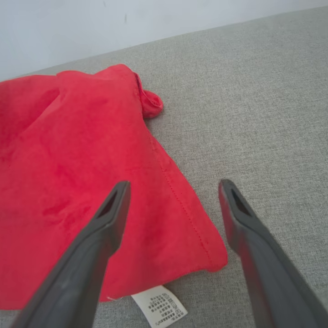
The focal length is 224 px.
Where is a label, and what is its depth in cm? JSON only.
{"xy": [159, 305], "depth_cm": 13.4}
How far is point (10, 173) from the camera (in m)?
0.193
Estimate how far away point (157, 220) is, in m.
0.142
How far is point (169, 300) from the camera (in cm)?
13.5
